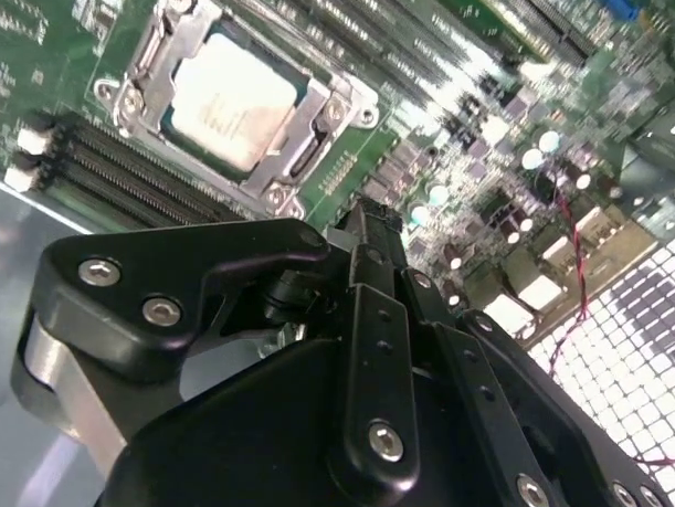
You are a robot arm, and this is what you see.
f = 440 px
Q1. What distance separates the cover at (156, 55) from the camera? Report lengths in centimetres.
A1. 16.8 cm

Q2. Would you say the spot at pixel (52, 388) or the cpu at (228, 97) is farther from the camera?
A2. the cpu at (228, 97)

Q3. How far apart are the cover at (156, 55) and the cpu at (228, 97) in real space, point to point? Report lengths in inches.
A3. 1.2 in

